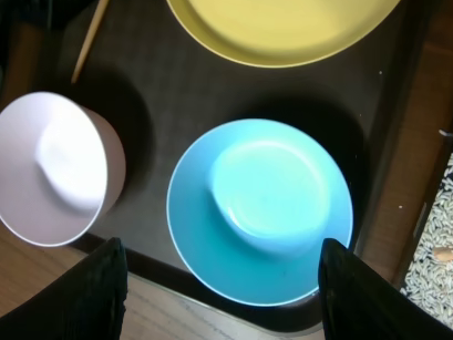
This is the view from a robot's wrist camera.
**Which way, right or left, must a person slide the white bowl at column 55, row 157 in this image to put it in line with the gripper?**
right

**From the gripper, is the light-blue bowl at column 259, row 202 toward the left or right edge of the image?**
right

